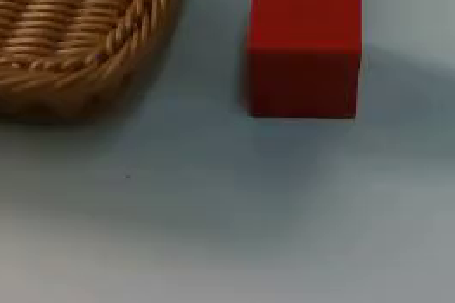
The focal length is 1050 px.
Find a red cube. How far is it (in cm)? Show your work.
Position in the image: (303, 25)
Edges: (248, 42), (360, 42)
Apparent span = 360 - 248 = 112 px
Physical span: about 4.8 cm
Distance = focal length * physical span / apparent span = 1050 * 4.8 / 112 = 45.0 cm
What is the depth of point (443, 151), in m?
0.470
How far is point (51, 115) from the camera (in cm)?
46.5
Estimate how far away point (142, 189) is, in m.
0.451
